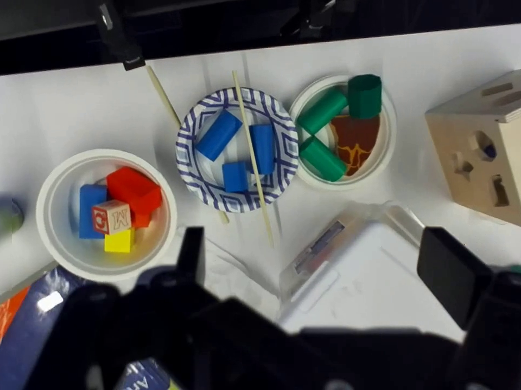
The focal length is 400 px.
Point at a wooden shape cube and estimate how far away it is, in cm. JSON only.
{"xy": [477, 157], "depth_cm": 48.5}
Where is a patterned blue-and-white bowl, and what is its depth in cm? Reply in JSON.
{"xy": [183, 146], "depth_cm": 47.0}
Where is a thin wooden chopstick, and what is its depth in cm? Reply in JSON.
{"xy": [245, 121], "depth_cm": 47.8}
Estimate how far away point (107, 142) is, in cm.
49.4
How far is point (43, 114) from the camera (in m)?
0.476
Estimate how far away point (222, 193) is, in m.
0.502
